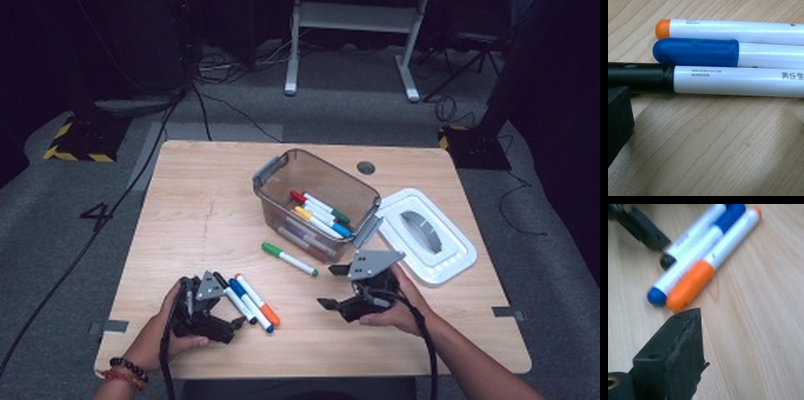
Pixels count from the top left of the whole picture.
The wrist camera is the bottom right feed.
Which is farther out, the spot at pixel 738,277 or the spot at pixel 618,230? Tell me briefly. The spot at pixel 618,230.
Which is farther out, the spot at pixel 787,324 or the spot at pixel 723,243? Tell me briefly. The spot at pixel 723,243.
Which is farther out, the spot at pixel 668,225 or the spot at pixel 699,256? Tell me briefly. The spot at pixel 668,225.
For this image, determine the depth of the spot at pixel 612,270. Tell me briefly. Looks like 24.8cm.
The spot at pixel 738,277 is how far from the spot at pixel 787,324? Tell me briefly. 6.0cm
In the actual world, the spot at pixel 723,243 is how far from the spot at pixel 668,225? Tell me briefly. Straight line: 7.2cm.
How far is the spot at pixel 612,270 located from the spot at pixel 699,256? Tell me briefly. Close to 7.7cm.
